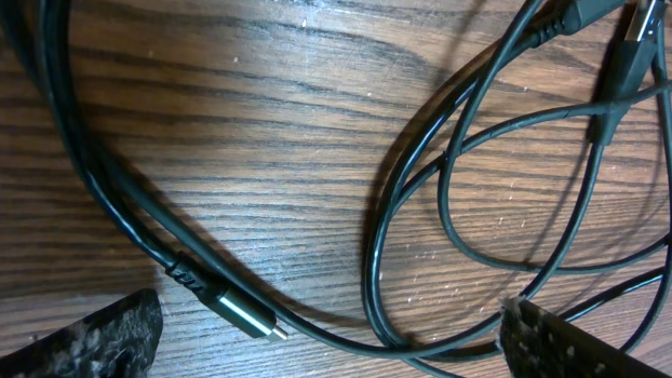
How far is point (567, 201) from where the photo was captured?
0.484ft

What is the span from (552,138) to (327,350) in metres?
0.117

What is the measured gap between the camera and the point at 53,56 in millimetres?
73

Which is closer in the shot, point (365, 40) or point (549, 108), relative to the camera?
point (365, 40)

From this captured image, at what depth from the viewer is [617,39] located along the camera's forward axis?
0.406ft

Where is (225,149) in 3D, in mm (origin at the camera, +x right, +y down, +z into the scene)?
(-30, -11, 94)

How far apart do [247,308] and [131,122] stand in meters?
0.062

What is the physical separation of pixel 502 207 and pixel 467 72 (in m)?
0.057

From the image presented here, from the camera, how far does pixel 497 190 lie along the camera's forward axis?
0.433 ft

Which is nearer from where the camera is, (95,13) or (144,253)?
(95,13)

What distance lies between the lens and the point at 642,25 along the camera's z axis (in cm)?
11.8

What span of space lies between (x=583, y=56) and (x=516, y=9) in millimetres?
36

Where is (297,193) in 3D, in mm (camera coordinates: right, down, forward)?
(-11, 1, 105)

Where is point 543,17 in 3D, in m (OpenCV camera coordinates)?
(0.065, -0.054, 0.109)

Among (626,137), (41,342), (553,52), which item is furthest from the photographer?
(626,137)

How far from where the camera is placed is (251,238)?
0.106m

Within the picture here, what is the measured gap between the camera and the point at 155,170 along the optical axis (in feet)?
0.294

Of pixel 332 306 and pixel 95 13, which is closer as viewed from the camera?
pixel 95 13

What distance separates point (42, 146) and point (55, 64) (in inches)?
0.77

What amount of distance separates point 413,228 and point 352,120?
0.153 feet

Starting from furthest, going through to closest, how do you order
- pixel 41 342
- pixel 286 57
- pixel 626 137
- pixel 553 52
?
pixel 626 137, pixel 553 52, pixel 286 57, pixel 41 342

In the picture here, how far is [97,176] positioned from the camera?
0.277ft

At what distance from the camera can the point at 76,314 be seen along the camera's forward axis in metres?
0.097
